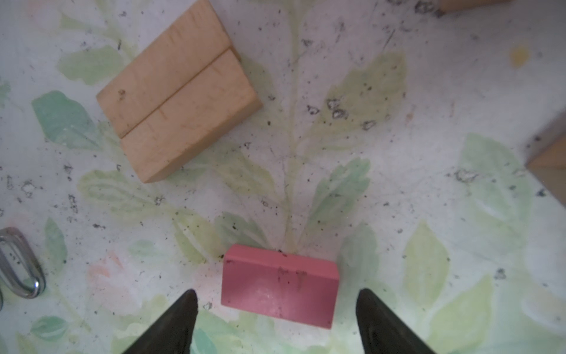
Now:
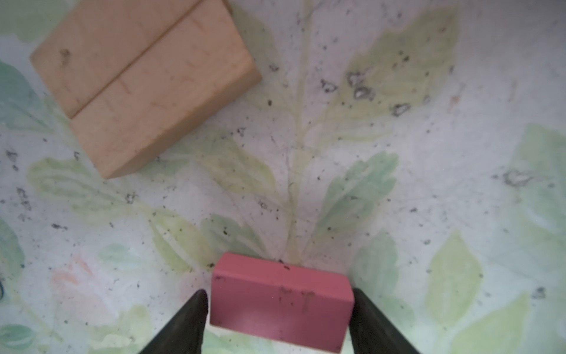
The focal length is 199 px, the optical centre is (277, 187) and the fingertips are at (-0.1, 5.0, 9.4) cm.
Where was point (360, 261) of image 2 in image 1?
[346, 249]
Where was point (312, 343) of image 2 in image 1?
[307, 318]
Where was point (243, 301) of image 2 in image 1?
[249, 282]
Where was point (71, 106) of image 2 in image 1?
[123, 129]
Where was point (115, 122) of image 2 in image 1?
[154, 140]
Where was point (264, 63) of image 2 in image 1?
[264, 95]
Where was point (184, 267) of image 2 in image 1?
[199, 258]
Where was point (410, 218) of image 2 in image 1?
[384, 211]
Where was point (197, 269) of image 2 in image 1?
[210, 260]
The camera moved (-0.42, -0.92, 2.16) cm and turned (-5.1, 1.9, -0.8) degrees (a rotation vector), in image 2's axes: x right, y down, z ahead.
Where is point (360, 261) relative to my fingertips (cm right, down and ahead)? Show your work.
In image 1: (346, 249)
Lens distortion: small
Without the rotation = (346, 249) rotated by (5.1, -1.9, 0.8) degrees = (336, 230)
Parallax in y = 230 - 261 = -31 px
Pixels from centre = 230 - 187 = 43 px
Depth = (focal length · move down - pixels from centre · move ahead) / parallax = (199 · (-0.92) - 43 · 2.16) / (-31) = (-183.08 - 92.88) / (-31) = -275.96 / (-31) = 8.9 cm
Right of the camera ≈ 3.7 cm
Down from the camera ≈ 3.1 cm
From the fingertips = (right, down, depth) - fingertips = (3.7, 3.1, 8.9) - (-0.1, 5.0, 9.4) = (3.8, -1.9, -0.5) cm
Between the fingers? no
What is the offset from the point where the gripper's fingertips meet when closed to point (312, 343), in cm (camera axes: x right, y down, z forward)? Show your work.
In image 1: (307, 318)
Lens distortion: small
Without the rotation = (307, 318) rotated by (5.1, -1.9, 0.8) degrees = (297, 294)
Parallax in y = 294 - 343 = -49 px
Pixels from centre = 294 - 187 = 107 px
Depth = (focal length · move down - pixels from centre · move ahead) / parallax = (199 · (-0.92) - 107 · 2.16) / (-49) = (-183.08 - 231.12) / (-49) = -414.2 / (-49) = 8.5 cm
Right of the camera ≈ 1.5 cm
Down from the camera ≈ 6.2 cm
From the fingertips = (right, down, depth) - fingertips = (1.5, 6.2, 8.5) - (-0.1, 5.0, 9.4) = (1.6, 1.2, -0.9) cm
Between the fingers? yes
